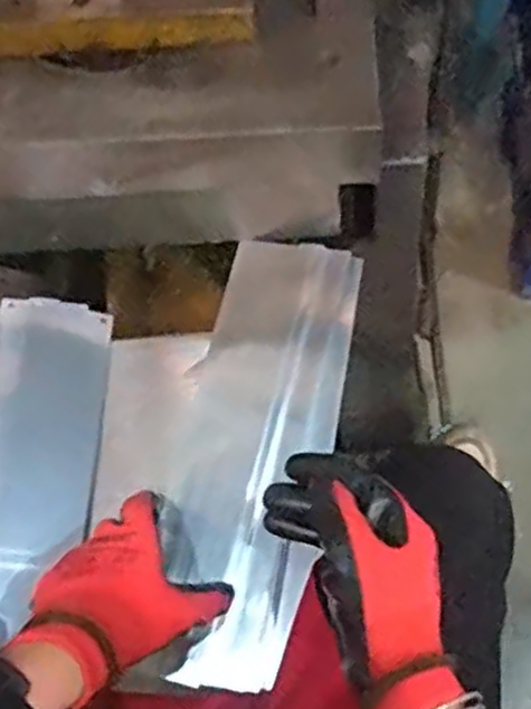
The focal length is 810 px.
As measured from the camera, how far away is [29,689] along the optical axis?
1.358 feet

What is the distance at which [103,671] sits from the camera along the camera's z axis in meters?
0.439

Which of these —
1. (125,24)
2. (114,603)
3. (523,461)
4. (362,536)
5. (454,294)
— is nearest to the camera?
(362,536)

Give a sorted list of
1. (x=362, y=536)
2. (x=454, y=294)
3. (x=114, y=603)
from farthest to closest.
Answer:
(x=454, y=294), (x=114, y=603), (x=362, y=536)

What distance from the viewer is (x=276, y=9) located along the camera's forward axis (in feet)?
1.729

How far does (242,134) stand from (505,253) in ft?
2.503

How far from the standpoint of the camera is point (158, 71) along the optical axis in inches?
21.10

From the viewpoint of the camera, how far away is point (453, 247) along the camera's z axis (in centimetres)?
128.8

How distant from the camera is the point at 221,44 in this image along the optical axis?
52.7cm

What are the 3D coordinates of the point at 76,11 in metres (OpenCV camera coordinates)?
(-0.110, -0.204, 0.524)

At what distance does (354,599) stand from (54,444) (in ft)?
0.976

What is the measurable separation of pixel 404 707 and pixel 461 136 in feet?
3.395

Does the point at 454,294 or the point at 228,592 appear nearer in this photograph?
the point at 228,592

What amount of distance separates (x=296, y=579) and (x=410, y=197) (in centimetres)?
35.6

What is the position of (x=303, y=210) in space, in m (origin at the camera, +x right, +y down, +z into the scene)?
(0.030, -0.105, 0.613)

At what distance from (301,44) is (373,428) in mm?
512

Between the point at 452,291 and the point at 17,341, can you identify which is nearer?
the point at 17,341

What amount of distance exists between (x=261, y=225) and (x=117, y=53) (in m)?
0.158

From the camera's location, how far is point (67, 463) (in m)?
0.606

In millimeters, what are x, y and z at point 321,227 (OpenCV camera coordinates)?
(45, -96, 635)

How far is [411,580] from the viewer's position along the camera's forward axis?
0.397 metres

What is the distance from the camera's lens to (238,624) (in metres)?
0.544

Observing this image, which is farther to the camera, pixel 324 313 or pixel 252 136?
pixel 324 313
